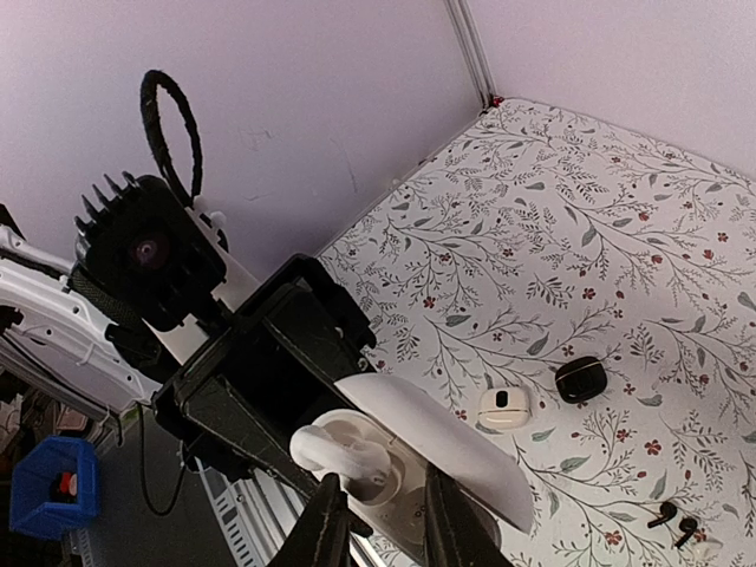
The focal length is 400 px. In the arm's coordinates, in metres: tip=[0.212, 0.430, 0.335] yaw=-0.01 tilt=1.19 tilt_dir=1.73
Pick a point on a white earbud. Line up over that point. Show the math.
White earbud: at (360, 461)
Where the gripper would land: (384, 487)
Gap right in the picture ≈ -0.003 m
Gap up in the picture ≈ 0.006 m
Picture right, in the arm's axes = (cos(yaw), sin(yaw)) = (cos(-0.01), sin(-0.01)) = (1.000, -0.010)
Picture up, in the arm's axes = (-sin(yaw), cos(yaw)) = (0.010, 1.000)
Move = gap right × picture right + gap up × picture up = -0.003 × (1.000, -0.010) + 0.006 × (0.010, 1.000) = (-0.003, 0.006) m
New position = tip + move = (0.212, 0.430) + (-0.003, 0.006) = (0.209, 0.436) m
Length of the move = √((-0.003)² + 0.006²) = 0.007 m
Lined up before moving (within 0.02 m)? 0.007 < 0.02, so yes
